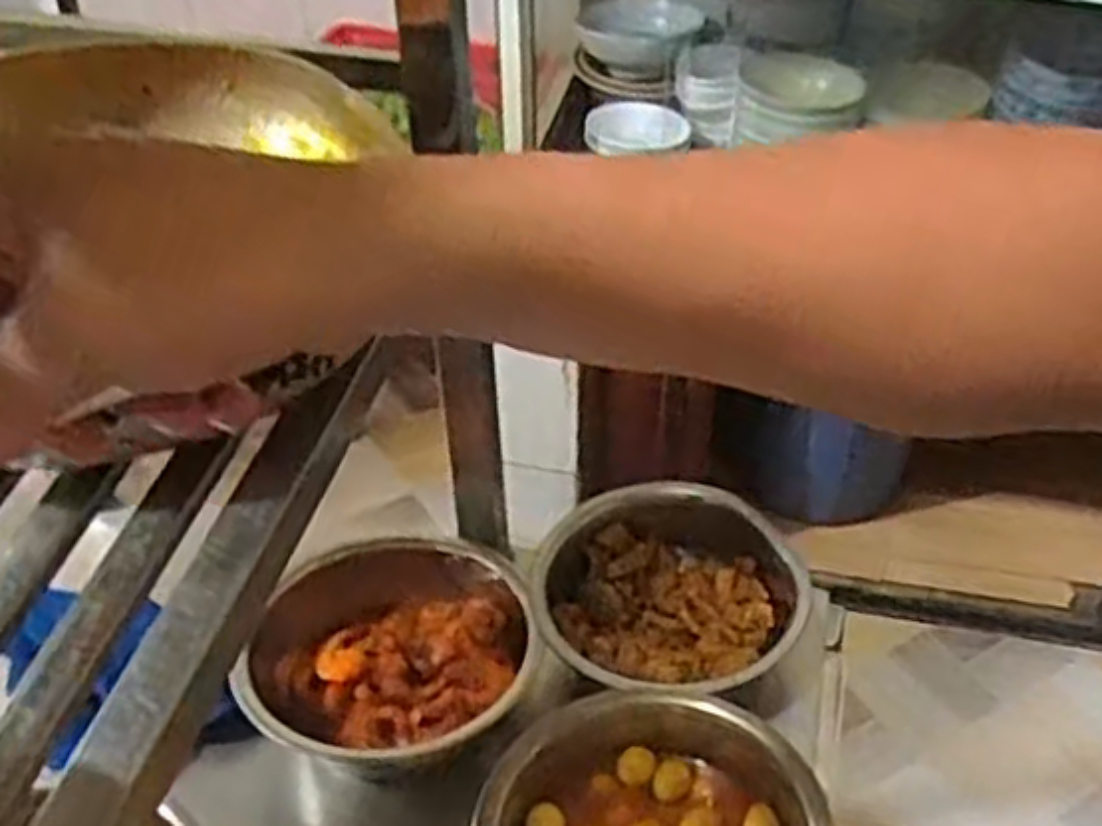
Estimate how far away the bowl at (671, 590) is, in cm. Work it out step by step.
Endpoints: (532, 590), (810, 590)
Real span ~ 18.8 cm
Span in pixels = 810 - 532 = 278 px
Focal length ~ 1180 px
Distance = focal length * real span / span in pixels = 1180 * 18.8 / 278 = 79.8 cm
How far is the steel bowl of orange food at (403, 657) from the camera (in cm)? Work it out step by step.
Endpoints: (238, 659), (540, 657)
Real span ~ 19.6 cm
Span in pixels = sqrt((540 - 238)**2 + (659 - 657)**2) = 302 px
Distance = focal length * real span / span in pixels = 1180 * 19.6 / 302 = 76.6 cm
